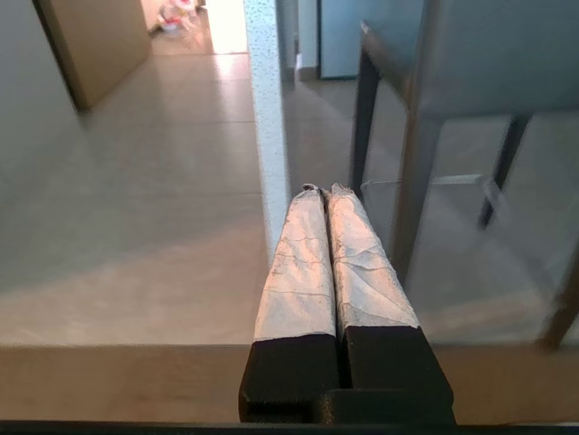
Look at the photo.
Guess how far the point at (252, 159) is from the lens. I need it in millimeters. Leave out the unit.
1592
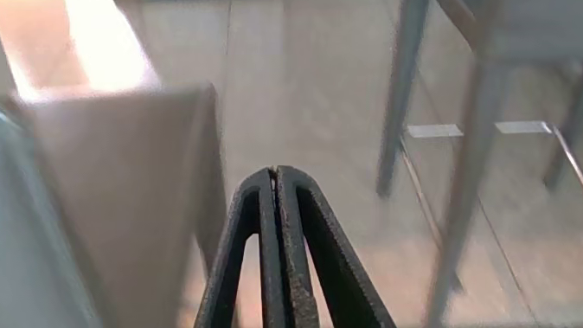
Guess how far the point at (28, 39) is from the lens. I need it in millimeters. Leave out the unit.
2155
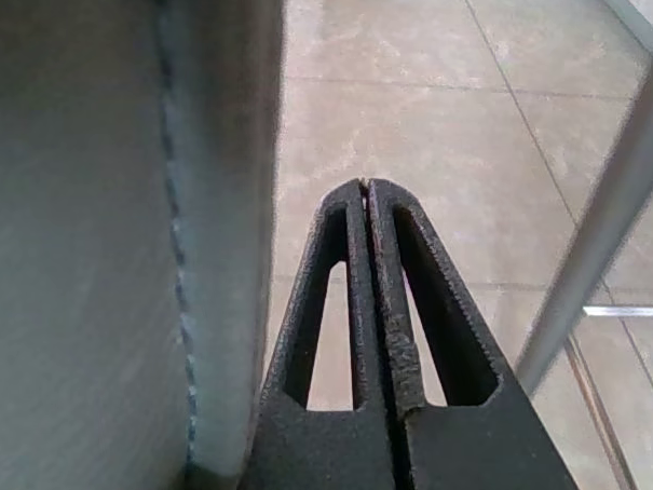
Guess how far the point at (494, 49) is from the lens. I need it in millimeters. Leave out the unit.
1734
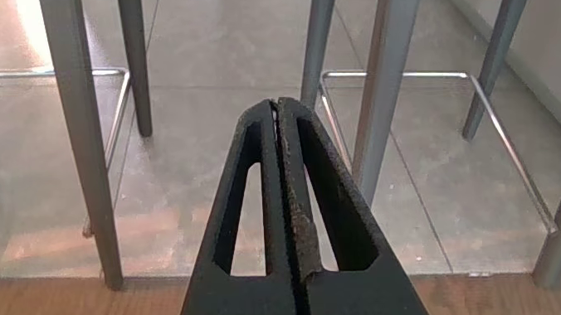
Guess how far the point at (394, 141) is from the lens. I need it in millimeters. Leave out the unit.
1290
